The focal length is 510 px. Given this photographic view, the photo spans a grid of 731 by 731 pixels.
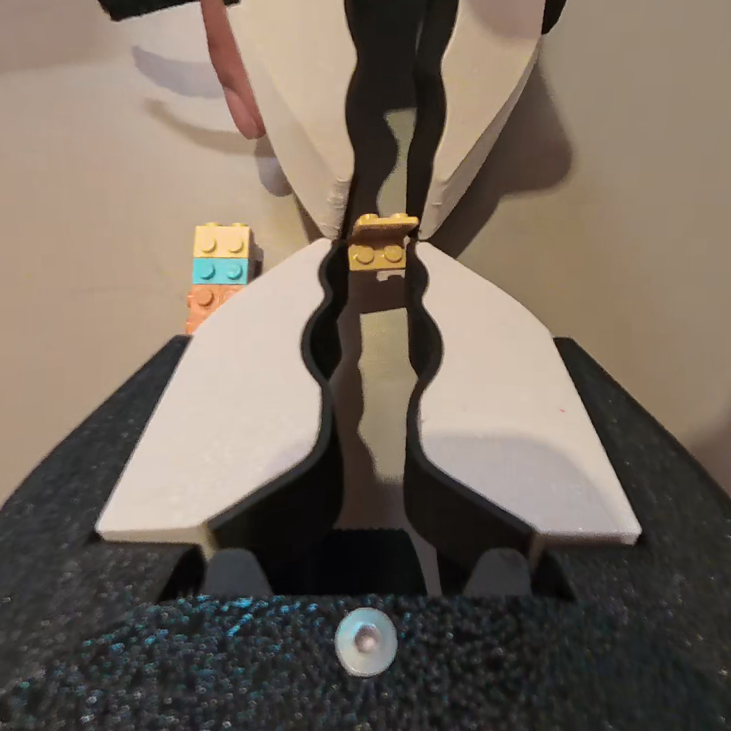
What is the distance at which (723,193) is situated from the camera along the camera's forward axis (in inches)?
6.62

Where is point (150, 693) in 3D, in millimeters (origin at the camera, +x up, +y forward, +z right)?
(-28, 51, -19)

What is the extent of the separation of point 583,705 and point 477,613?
0.011 m

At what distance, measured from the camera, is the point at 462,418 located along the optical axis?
7.9 cm

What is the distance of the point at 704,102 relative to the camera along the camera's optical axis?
17.0 cm

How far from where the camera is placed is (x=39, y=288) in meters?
0.163

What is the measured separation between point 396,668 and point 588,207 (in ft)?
0.526

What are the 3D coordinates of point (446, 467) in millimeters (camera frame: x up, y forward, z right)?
(-13, 72, 11)

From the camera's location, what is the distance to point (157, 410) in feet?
0.264

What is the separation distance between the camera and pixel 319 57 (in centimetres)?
9.9

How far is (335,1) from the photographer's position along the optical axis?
0.094m

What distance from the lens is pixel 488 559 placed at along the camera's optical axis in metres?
0.062

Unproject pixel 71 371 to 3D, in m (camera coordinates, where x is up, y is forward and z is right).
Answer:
(0.000, 0.162, -0.090)

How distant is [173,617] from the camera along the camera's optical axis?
55mm
